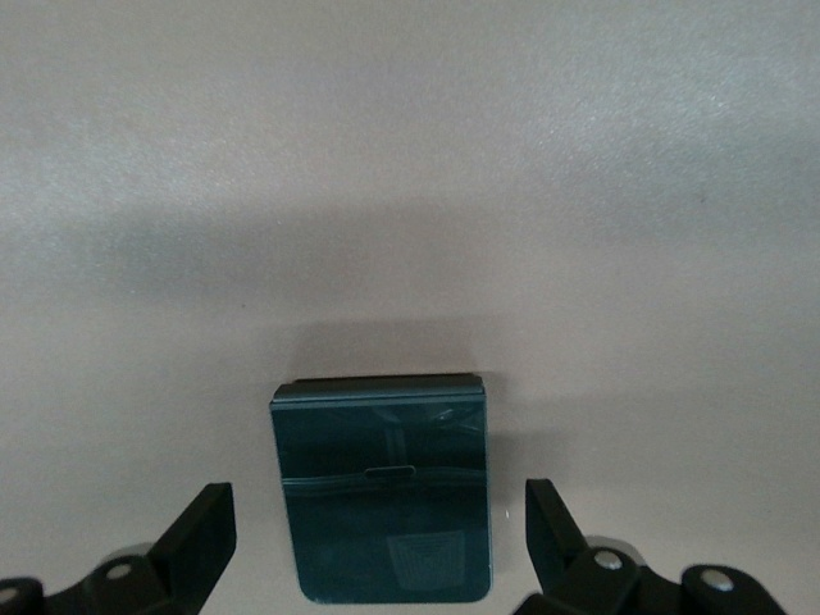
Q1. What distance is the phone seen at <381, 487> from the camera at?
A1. It's about 16.6 centimeters away.

